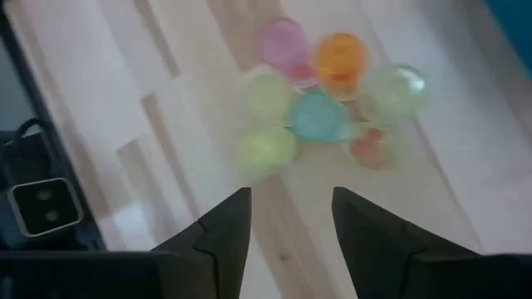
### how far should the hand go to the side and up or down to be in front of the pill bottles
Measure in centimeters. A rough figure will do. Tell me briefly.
Approximately 1 centimeter to the right and 3 centimeters up.

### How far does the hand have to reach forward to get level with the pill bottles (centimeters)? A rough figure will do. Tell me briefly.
2 centimeters.

